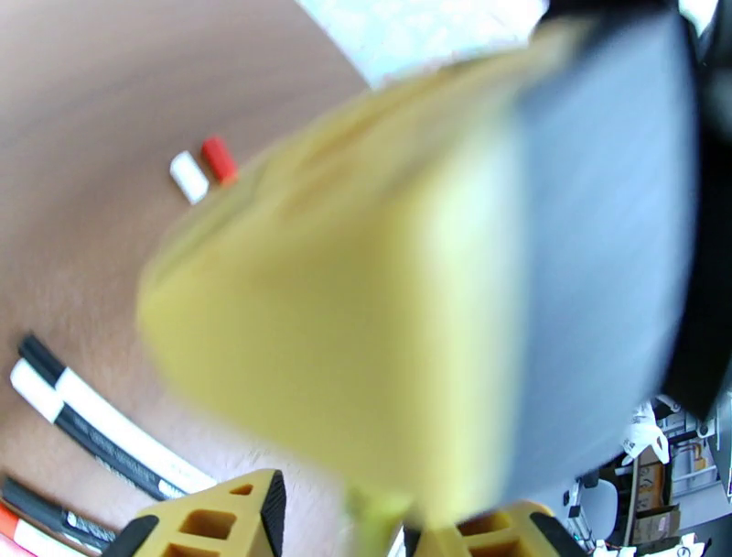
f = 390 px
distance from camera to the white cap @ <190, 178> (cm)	24
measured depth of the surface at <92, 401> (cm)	16
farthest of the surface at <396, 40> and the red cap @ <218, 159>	surface at <396, 40>
